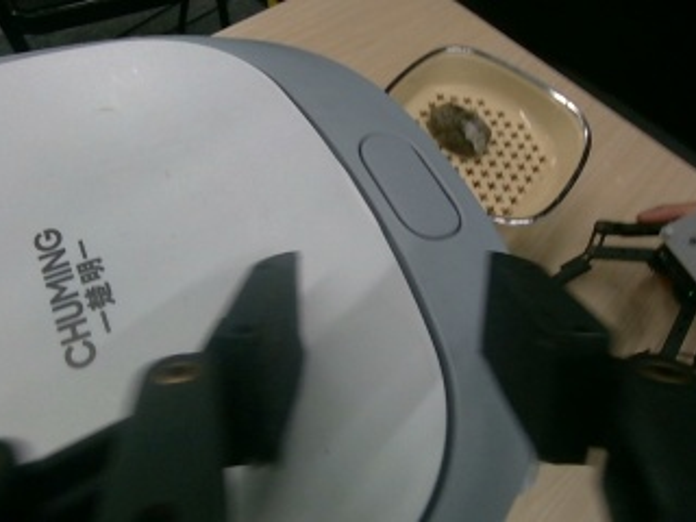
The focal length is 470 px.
Where along the depth axis is the point at (540, 157), counting from the camera? Tell me briefly.
Answer:
Looks like 36.0 cm.
whether the point at (553, 116) is farther from the viewer than the point at (616, 64)
Reply YES or NO.
Answer:
NO.
How far off is the point at (540, 157) from the point at (553, 116)? Tell me briefly.
Answer:
Close to 3.4 cm.
is the point at (338, 55) closer than 67 cm to the camera
Reply YES or NO.
Answer:
YES.
